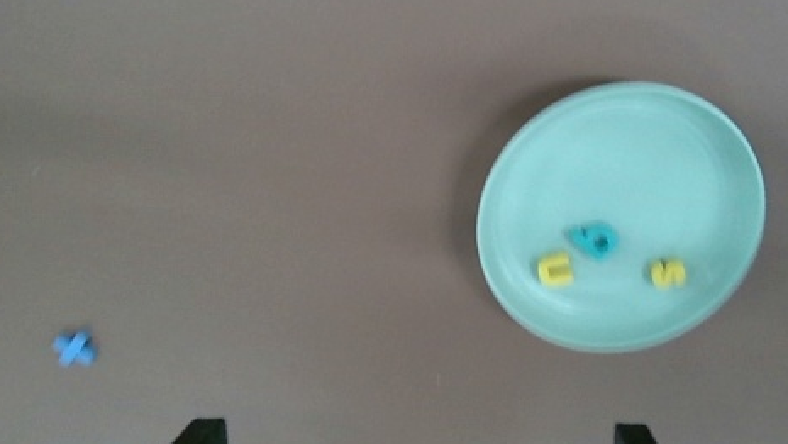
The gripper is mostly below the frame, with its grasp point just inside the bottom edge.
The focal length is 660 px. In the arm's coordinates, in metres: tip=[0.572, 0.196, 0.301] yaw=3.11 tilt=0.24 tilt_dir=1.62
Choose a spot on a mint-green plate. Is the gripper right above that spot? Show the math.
Mint-green plate: pixel (641, 158)
Where the gripper would land: (439, 132)
Gap right in the picture ~ 0.138 m
Gap up in the picture ~ -0.019 m
Picture right, in the arm's axes = (cos(yaw), sin(yaw)) = (cos(3.11), sin(3.11)) = (-1.000, 0.032)
Picture up, in the arm's axes = (-sin(yaw), cos(yaw)) = (-0.032, -1.000)
Move = gap right * picture right + gap up * picture up = 0.138 * (-1.000, 0.032) + (-0.019) * (-0.032, -1.000) = (-0.137, 0.023) m
Goal = tip + move = (0.572, 0.196) + (-0.137, 0.023) = (0.435, 0.219) m
Distance to move = sqrt((-0.137)**2 + 0.023**2) = 0.139 m
Lined up (within 0.02 m)? 0.139 >= 0.02, so no
